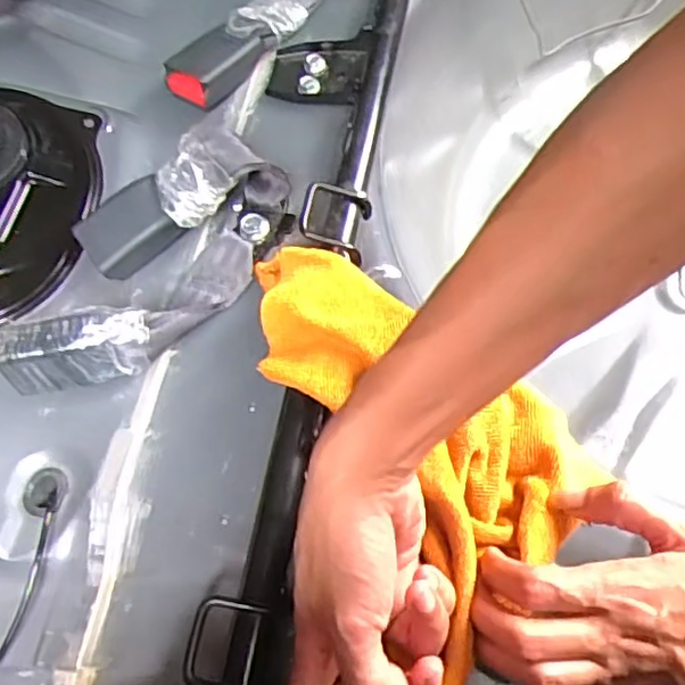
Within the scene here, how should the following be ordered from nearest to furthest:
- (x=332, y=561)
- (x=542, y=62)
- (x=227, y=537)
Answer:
(x=332, y=561), (x=227, y=537), (x=542, y=62)

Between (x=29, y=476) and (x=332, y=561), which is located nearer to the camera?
(x=332, y=561)

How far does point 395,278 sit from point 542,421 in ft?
0.47

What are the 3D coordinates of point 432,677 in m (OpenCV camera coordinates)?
(0.044, 0.164, 0.339)

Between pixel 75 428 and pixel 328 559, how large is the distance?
245mm

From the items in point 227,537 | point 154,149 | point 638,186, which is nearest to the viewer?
point 638,186

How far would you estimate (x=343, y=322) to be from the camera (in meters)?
0.43

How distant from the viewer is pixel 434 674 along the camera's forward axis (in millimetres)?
340

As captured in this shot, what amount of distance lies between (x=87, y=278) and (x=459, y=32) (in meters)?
0.44

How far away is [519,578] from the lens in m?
0.35

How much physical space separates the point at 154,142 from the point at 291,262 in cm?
19.5

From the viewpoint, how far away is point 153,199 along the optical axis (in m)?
0.51

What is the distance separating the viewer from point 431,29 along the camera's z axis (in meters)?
0.67

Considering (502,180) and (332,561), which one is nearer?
(332,561)

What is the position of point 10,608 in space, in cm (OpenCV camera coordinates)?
(-21.6, 17.3, 45.4)

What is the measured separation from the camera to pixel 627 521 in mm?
375

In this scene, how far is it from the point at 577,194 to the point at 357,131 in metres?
0.29

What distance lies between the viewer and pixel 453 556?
0.37 meters

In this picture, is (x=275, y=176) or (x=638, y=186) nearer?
(x=638, y=186)

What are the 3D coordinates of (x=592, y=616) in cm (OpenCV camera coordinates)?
(12.5, 13.6, 34.7)

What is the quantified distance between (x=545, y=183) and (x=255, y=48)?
0.40 m

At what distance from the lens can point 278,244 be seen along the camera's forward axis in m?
0.51

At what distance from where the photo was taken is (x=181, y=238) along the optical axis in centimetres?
52.3
